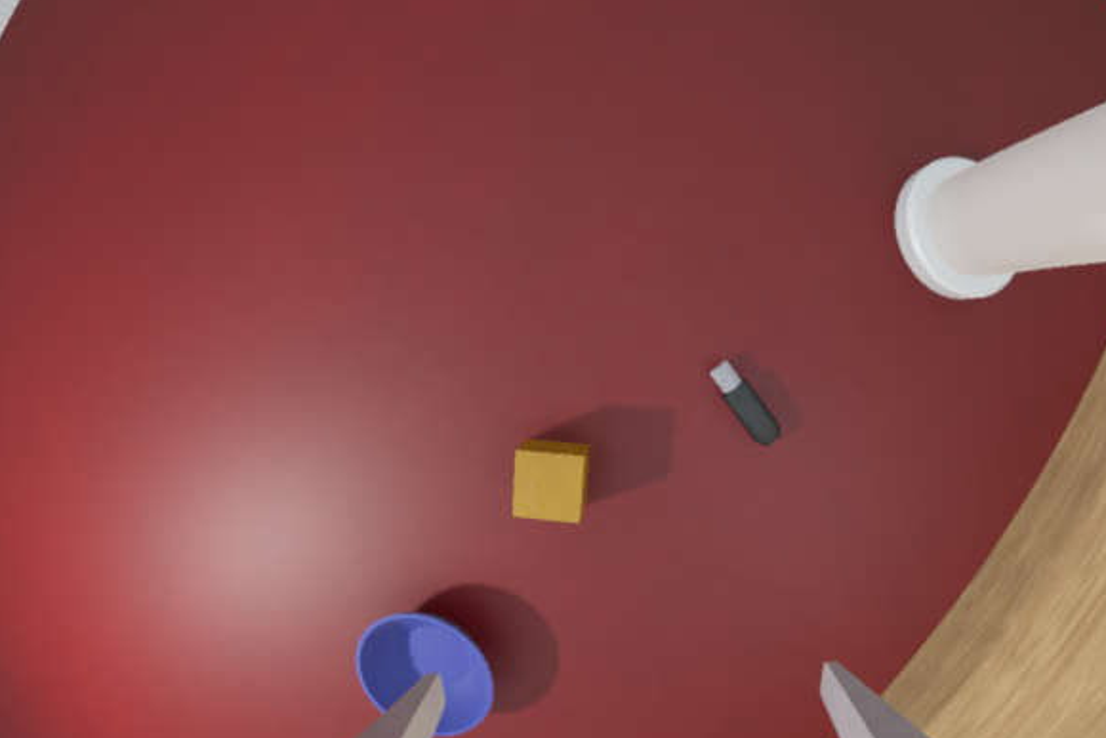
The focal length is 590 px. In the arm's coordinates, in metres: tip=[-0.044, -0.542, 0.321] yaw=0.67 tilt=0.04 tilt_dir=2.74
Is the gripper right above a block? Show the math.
Block: pixel (550, 481)
Where the gripper would land: (635, 457)
Error right in the image ≈ -0.045 m
Error up in the image ≈ -0.005 m
Image right, in the arm's axes = (cos(yaw), sin(yaw)) = (cos(0.67), sin(0.67)) = (0.784, 0.621)
Image up, in the arm's axes = (-sin(yaw), cos(yaw)) = (-0.621, 0.784)
Move = error right × image right + error up × image up = -0.045 × (0.784, 0.621) + (-0.005) × (-0.621, 0.784) = (-0.032, -0.032) m
Target = tip + move = (-0.044, -0.542) + (-0.032, -0.032) = (-0.076, -0.574) m
Length of the move = √((-0.032)² + (-0.032)²) = 0.045 m
Lined up (within 0.02 m)? 0.045 ≥ 0.02, so no
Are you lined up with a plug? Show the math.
Plug: pixel (746, 405)
Where the gripper would land: (635, 457)
Error right in the image ≈ 0.065 m
Error up in the image ≈ 0.031 m
Image right, in the arm's axes = (cos(yaw), sin(yaw)) = (cos(0.67), sin(0.67)) = (0.784, 0.621)
Image up, in the arm's axes = (-sin(yaw), cos(yaw)) = (-0.621, 0.784)
Move = error right × image right + error up × image up = 0.065 × (0.784, 0.621) + 0.031 × (-0.621, 0.784) = (0.032, 0.065) m
Target = tip + move = (-0.044, -0.542) + (0.032, 0.065) = (-0.012, -0.477) m
Length of the move = √(0.032² + 0.065²) = 0.072 m
Lined up (within 0.02 m)? 0.072 ≥ 0.02, so no
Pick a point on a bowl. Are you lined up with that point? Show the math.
Bowl: pixel (422, 653)
Where the gripper would land: (635, 457)
Error right in the image ≈ -0.147 m
Error up in the image ≈ -0.135 m
Image right, in the arm's axes = (cos(yaw), sin(yaw)) = (cos(0.67), sin(0.67)) = (0.784, 0.621)
Image up, in the arm's axes = (-sin(yaw), cos(yaw)) = (-0.621, 0.784)
Move = error right × image right + error up × image up = -0.147 × (0.784, 0.621) + (-0.135) × (-0.621, 0.784) = (-0.031, -0.197) m
Target = tip + move = (-0.044, -0.542) + (-0.031, -0.197) = (-0.075, -0.739) m
Length of the move = √((-0.031)² + (-0.197)²) = 0.199 m
Lined up (within 0.02 m)? 0.199 ≥ 0.02, so no
